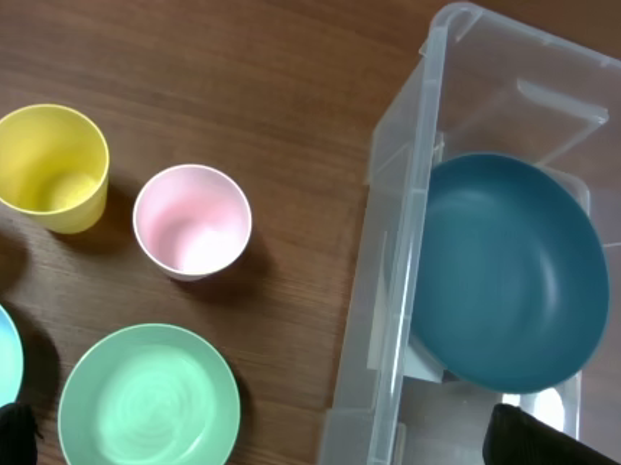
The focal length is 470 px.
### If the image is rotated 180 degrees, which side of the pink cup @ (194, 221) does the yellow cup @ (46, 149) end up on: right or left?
right

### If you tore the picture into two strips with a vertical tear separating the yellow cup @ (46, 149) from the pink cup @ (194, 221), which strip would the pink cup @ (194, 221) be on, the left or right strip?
right

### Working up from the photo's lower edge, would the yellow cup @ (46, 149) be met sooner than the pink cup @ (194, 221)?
no

